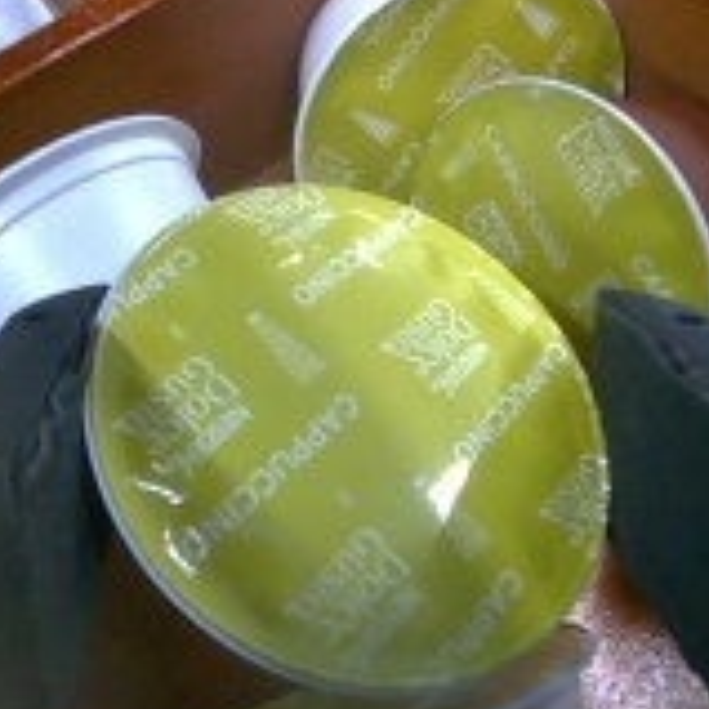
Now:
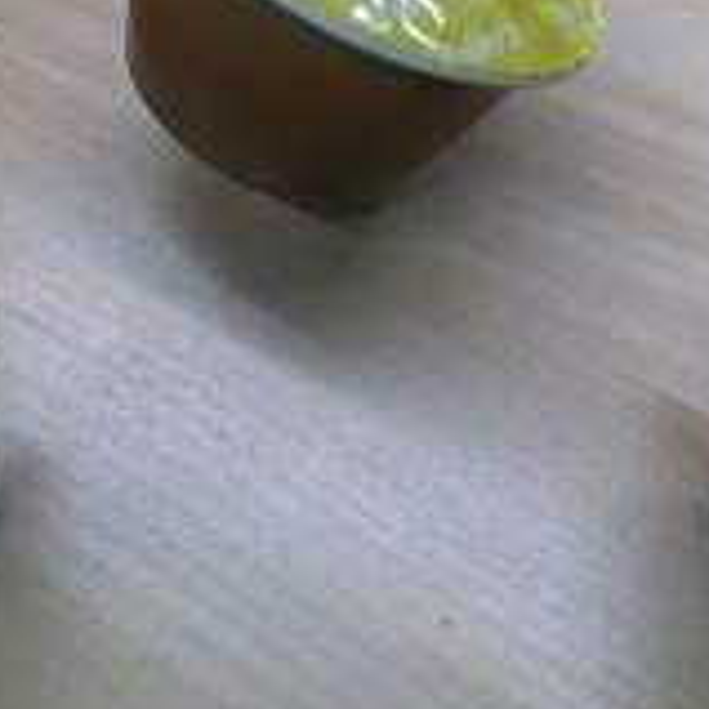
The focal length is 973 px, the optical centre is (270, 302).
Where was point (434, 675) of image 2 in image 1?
out of view
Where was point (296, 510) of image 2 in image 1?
out of view
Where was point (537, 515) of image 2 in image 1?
out of view
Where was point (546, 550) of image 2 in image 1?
out of view
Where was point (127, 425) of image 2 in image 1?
out of view
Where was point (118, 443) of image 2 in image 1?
out of view
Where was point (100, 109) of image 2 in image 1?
out of view
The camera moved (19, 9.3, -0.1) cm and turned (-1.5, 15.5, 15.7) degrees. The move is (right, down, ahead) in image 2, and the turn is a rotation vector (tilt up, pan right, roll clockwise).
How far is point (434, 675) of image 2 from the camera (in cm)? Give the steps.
Same point in image 1: out of view, so can't triangulate
Depth ≈ 9.7 cm
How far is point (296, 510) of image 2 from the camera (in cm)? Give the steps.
Same point in image 1: out of view, so can't triangulate
Depth ≈ 10.5 cm
